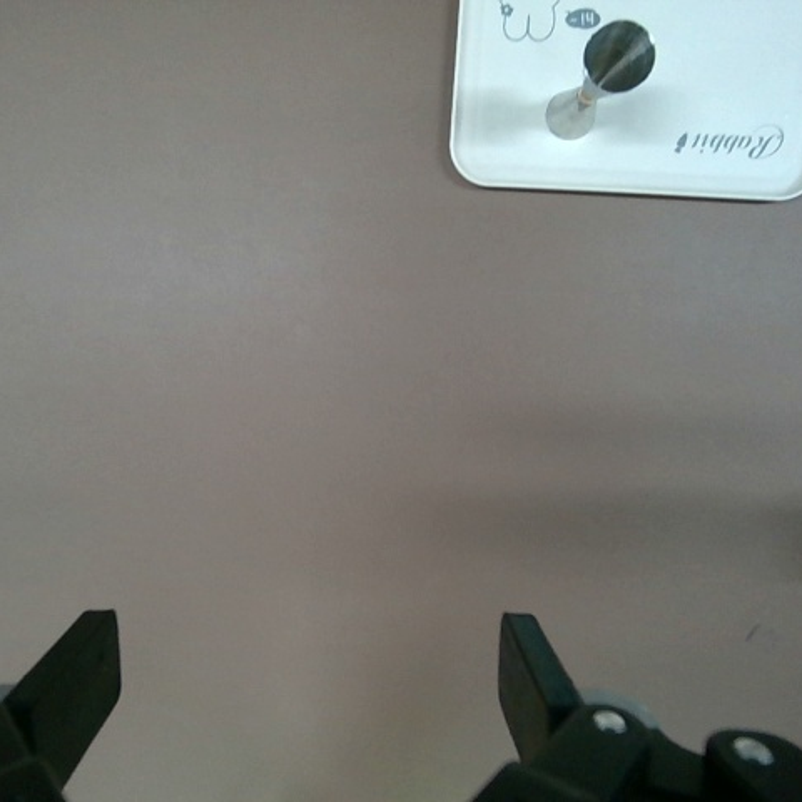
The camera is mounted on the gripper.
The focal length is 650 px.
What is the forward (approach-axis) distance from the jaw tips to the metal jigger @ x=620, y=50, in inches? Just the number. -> 10.8
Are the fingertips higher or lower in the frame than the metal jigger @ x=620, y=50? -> lower
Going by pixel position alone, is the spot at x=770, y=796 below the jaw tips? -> yes
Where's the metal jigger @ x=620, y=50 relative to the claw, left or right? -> right
